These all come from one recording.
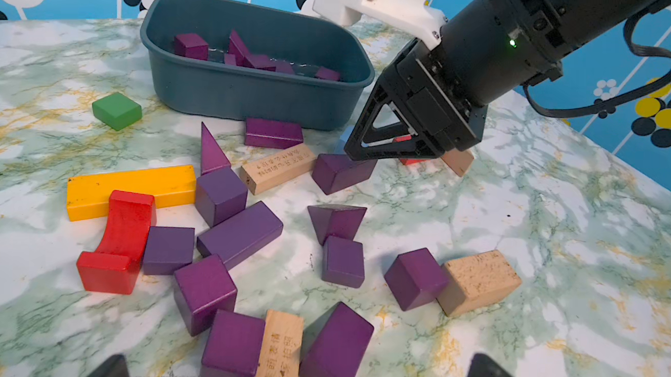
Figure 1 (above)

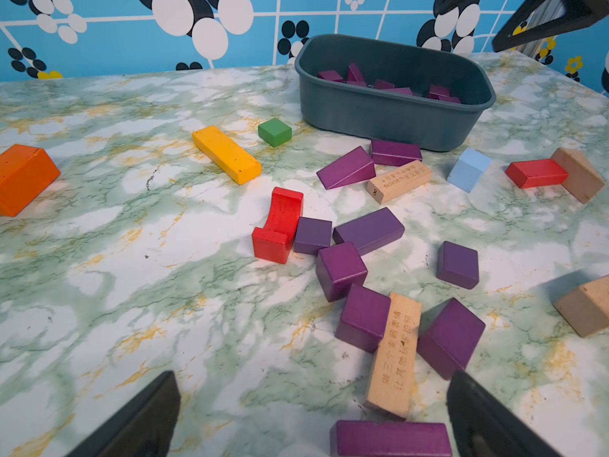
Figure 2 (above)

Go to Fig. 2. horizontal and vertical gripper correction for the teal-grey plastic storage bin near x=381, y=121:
91 mm right / 44 mm up.
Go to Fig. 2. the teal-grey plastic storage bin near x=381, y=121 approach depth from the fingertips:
294 mm.
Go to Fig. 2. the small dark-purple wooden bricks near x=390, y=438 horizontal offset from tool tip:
43 mm right.
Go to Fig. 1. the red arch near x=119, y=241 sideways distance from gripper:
116 mm left.
